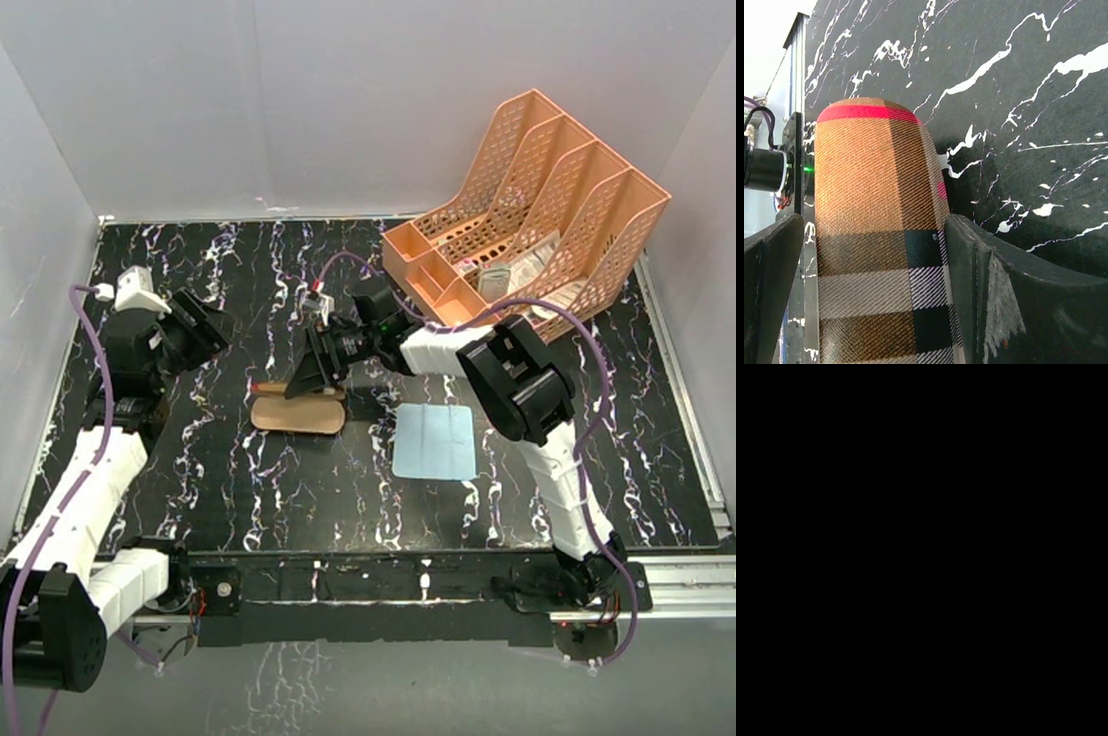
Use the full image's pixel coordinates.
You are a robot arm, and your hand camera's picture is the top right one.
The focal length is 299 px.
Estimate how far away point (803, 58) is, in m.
0.510
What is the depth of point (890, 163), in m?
0.141
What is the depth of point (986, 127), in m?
0.170
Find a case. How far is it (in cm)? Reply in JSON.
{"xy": [875, 190], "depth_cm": 13.5}
